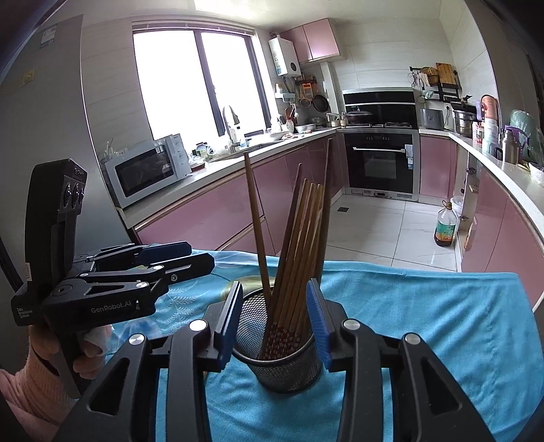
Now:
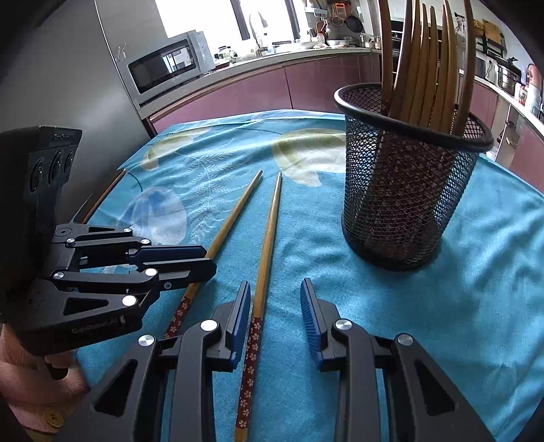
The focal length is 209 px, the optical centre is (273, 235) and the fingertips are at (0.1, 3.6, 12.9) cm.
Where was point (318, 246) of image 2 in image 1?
[239, 378]
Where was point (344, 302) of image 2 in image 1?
[249, 409]
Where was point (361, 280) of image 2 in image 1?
[260, 398]
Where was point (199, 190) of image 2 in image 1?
[173, 330]
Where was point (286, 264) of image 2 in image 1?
[221, 387]
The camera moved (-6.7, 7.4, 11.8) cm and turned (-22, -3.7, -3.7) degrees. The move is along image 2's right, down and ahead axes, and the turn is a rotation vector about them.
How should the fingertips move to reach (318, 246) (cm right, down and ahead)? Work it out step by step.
Match in image 1: (239, 378)
Lens distortion: too large to triangulate
Depth ≈ 14.8 cm
Right of the camera = (x - centre x) * depth / focal length = (318 - 273) * 14.8 / 209 = 3.2 cm
Down from the camera = (y - centre y) * depth / focal length = (246 - 235) * 14.8 / 209 = 0.8 cm
Offset = (right, down, depth) - fingertips = (3.2, 0.8, 14.8) - (0.1, 3.6, 12.9) = (3.1, -2.8, 1.9) cm
Between the fingers? no
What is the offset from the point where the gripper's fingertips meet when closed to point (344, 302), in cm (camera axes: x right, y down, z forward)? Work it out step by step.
Match in image 1: (249, 409)
Lens distortion: too large to triangulate
Depth ≈ 11.8 cm
Right of the camera ≈ 4.4 cm
Down from the camera ≈ 4.1 cm
Offset = (right, down, depth) - fingertips = (4.4, 4.1, 11.8) - (0.1, 3.6, 12.9) = (4.3, 0.5, -1.1) cm
Between the fingers? maybe
